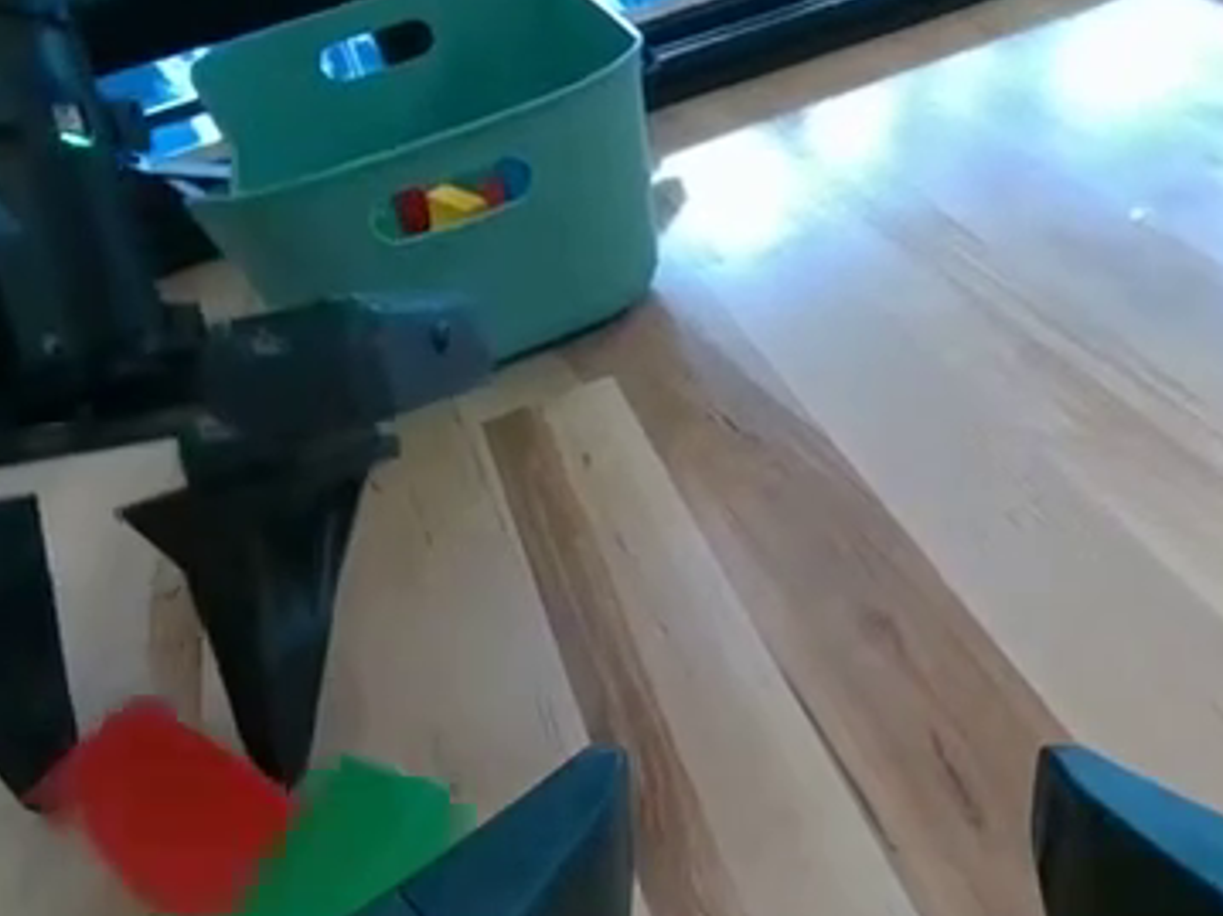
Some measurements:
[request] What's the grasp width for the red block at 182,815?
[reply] Approx. 1.2 inches
